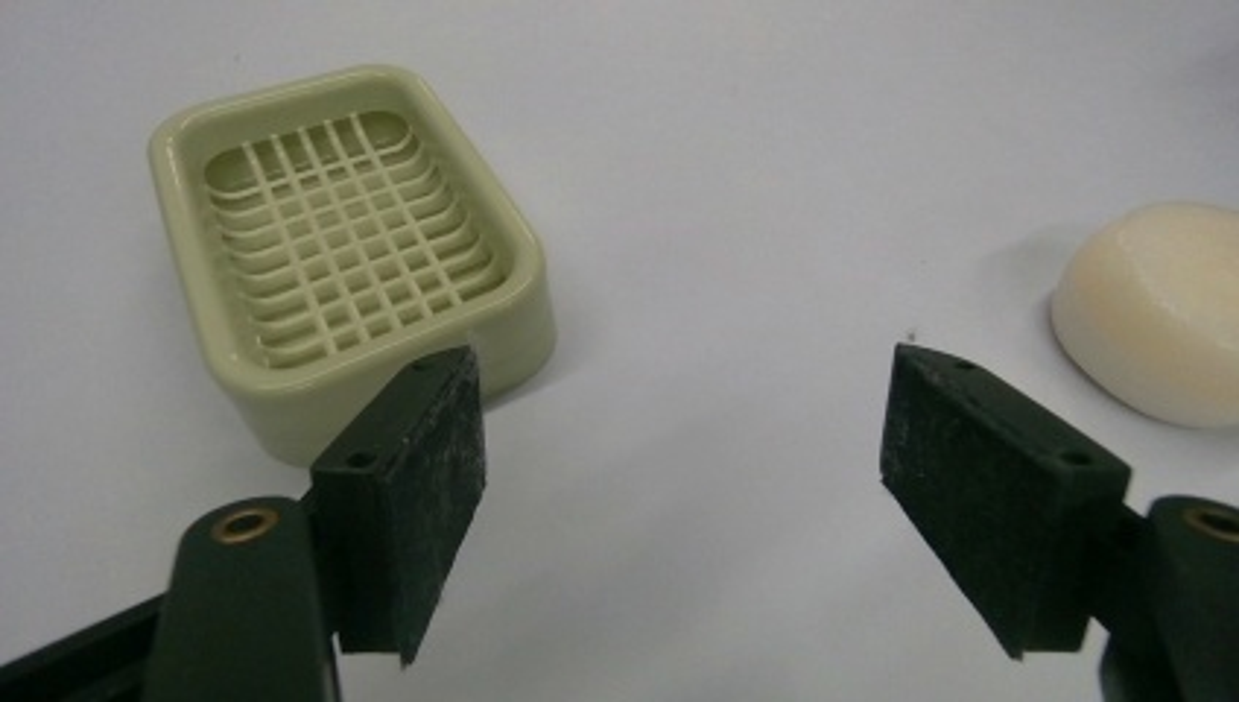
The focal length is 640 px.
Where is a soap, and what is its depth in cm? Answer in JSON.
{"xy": [1161, 331], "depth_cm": 16.8}
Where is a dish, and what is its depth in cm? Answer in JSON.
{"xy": [352, 250], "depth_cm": 18.6}
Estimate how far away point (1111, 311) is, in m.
0.177
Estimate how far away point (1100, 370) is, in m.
0.184
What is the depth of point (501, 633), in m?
0.142
